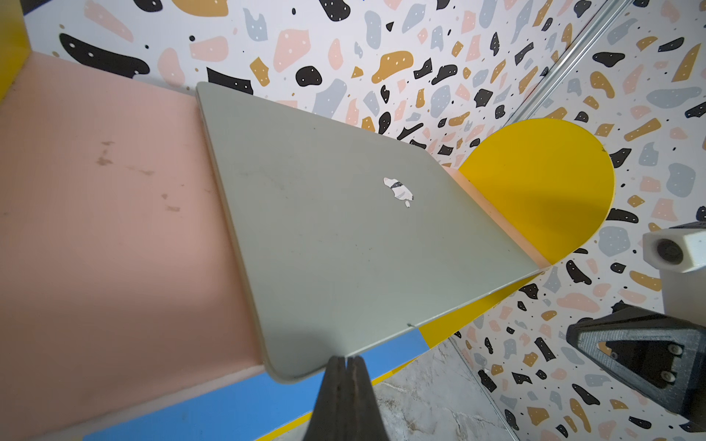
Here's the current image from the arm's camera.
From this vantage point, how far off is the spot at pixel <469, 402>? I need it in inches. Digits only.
24.3
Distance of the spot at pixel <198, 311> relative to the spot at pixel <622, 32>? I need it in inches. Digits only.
32.7
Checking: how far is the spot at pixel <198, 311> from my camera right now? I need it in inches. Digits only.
3.6
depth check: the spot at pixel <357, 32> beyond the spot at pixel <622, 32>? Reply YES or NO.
NO.
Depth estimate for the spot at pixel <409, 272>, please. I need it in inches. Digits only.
6.0
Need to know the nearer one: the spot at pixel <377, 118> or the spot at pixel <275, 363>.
spot at pixel <275, 363>
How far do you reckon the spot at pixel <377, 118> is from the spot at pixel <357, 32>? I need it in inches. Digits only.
5.2
